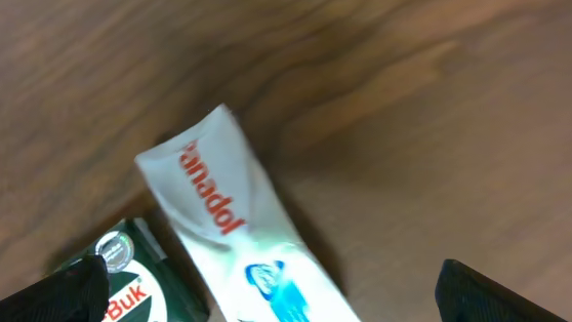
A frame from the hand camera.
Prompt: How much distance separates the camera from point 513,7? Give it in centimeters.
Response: Approx. 19.8 centimeters.

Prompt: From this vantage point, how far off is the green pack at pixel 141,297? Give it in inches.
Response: Approx. 5.6 inches.

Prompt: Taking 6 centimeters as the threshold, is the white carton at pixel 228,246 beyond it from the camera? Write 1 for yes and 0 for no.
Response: 1

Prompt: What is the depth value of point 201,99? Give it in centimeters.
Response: Approx. 18.2 centimeters.

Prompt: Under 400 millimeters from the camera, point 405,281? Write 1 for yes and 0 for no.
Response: 1

